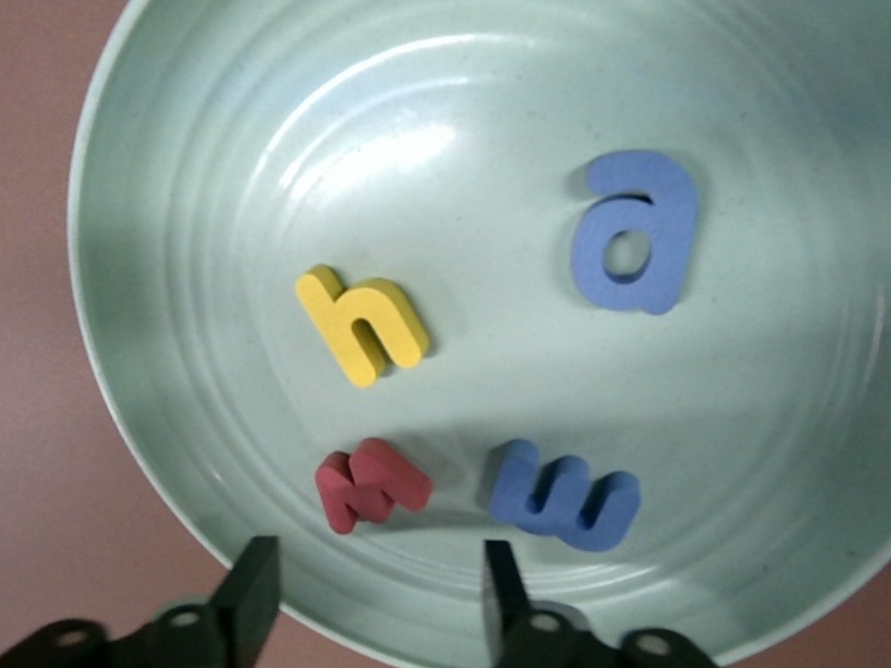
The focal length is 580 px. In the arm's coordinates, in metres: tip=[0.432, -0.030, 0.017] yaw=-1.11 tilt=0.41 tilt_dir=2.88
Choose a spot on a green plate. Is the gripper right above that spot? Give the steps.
Green plate: at (384, 135)
Spot straight below the gripper: (401, 539)
Gap right in the picture ≈ 0.001 m
Gap up in the picture ≈ 0.118 m
Picture right, in the arm's axes = (cos(yaw), sin(yaw)) = (cos(-1.11), sin(-1.11)) = (0.445, -0.896)
Picture up, in the arm's axes = (-sin(yaw), cos(yaw)) = (0.896, 0.445)
Move = gap right × picture right + gap up × picture up = 0.001 × (0.445, -0.896) + 0.118 × (0.896, 0.445) = (0.106, 0.052) m
New position = tip + move = (0.432, -0.030) + (0.106, 0.052) = (0.538, 0.022) m
Distance to move = √(0.106² + 0.052²) = 0.118 m
Lined up (within 0.02 m)? 0.118 ≥ 0.02, so no
